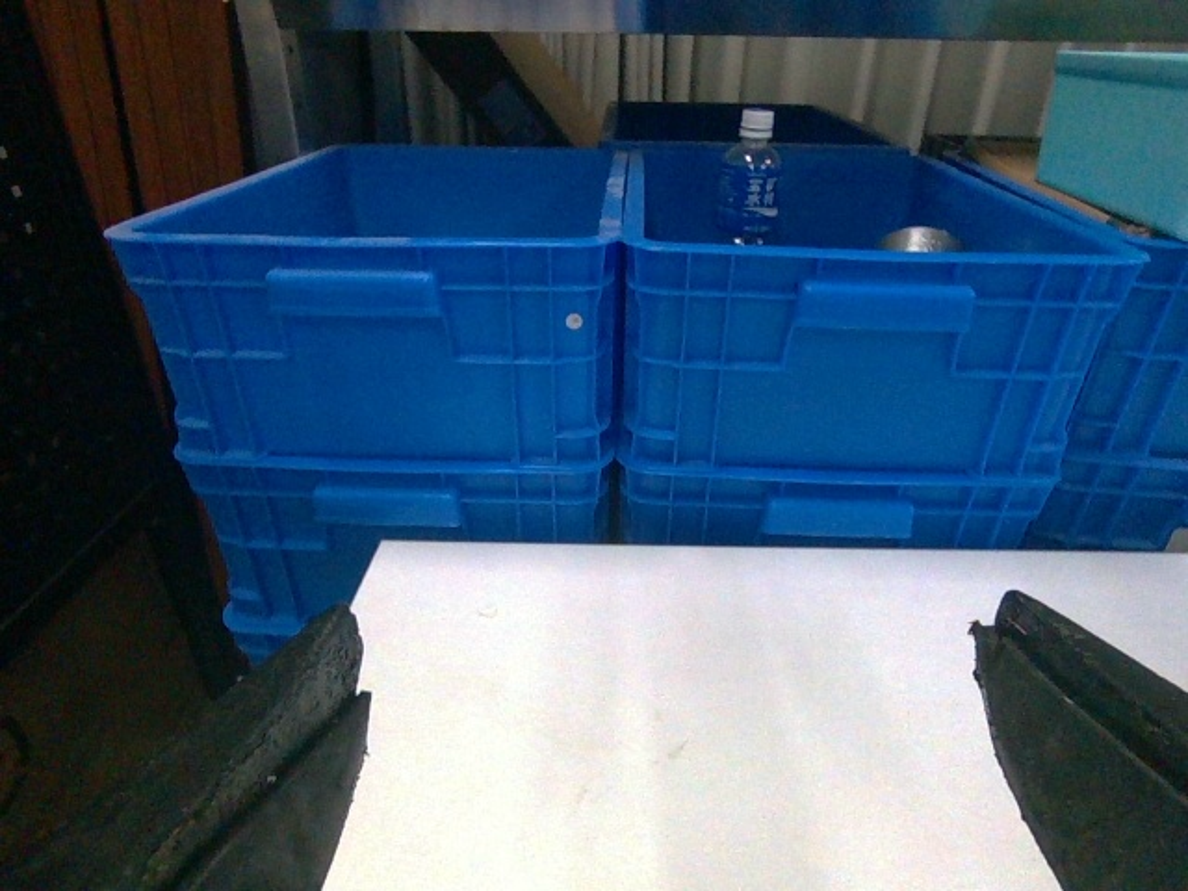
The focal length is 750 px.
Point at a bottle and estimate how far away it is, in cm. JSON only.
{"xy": [747, 177], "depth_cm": 72.8}
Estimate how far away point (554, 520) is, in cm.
54.2
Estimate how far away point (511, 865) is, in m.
0.33
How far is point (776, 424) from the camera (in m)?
0.51
